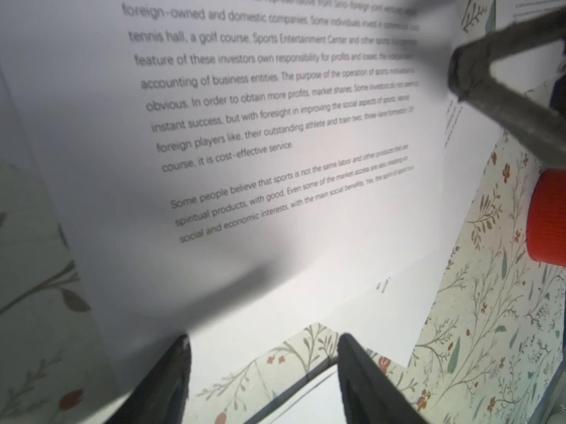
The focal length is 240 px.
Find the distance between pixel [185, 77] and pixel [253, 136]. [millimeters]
Around 32 mm.
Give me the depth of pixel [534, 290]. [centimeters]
Depth: 33.2 cm.
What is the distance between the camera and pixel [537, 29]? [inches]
Close to 4.0 in.
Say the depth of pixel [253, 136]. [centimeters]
10.0 cm, roughly.
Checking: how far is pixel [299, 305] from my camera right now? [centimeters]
The depth is 12.5 cm.
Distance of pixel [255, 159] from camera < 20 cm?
yes
